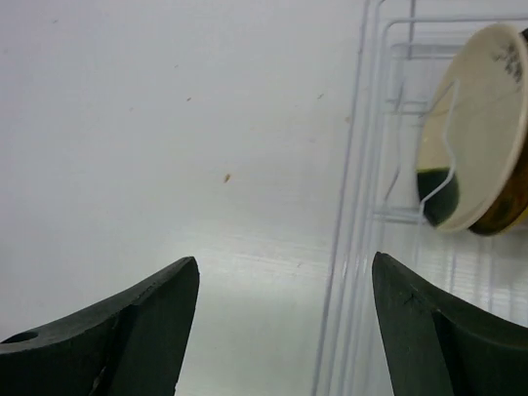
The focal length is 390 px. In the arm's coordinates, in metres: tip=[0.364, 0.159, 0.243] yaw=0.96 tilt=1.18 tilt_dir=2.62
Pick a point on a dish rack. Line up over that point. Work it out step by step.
Dish rack: pixel (417, 25)
Spot straight below the gripper: (349, 303)
Gap right in the image ~ 0.087 m
Gap up in the image ~ 0.283 m
Image right, in the arm's axes = (cos(yaw), sin(yaw)) = (cos(0.96), sin(0.96)) = (0.574, 0.819)
Image up, in the arm's axes = (-sin(yaw), cos(yaw)) = (-0.819, 0.574)
Move = gap right * image right + gap up * image up = 0.087 * (0.574, 0.819) + 0.283 * (-0.819, 0.574) = (-0.182, 0.234) m
New position = tip + move = (0.364, 0.159) + (-0.182, 0.234) = (0.182, 0.393) m
Length of the move = sqrt((-0.182)**2 + 0.234**2) = 0.296 m
Lined up to begin with (within 0.02 m)? 0.296 >= 0.02, so no
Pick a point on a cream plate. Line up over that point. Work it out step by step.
Cream plate: pixel (493, 71)
Spot straight below the gripper: (349, 303)
Gap right in the image ~ 0.119 m
Gap up in the image ~ 0.144 m
Image right, in the arm's axes = (cos(yaw), sin(yaw)) = (cos(0.96), sin(0.96)) = (0.574, 0.819)
Image up, in the arm's axes = (-sin(yaw), cos(yaw)) = (-0.819, 0.574)
Move = gap right * image right + gap up * image up = 0.119 * (0.574, 0.819) + 0.144 * (-0.819, 0.574) = (-0.050, 0.180) m
New position = tip + move = (0.364, 0.159) + (-0.050, 0.180) = (0.314, 0.339) m
Length of the move = sqrt((-0.050)**2 + 0.180**2) = 0.187 m
Lined up to begin with (within 0.02 m)? 0.187 >= 0.02, so no
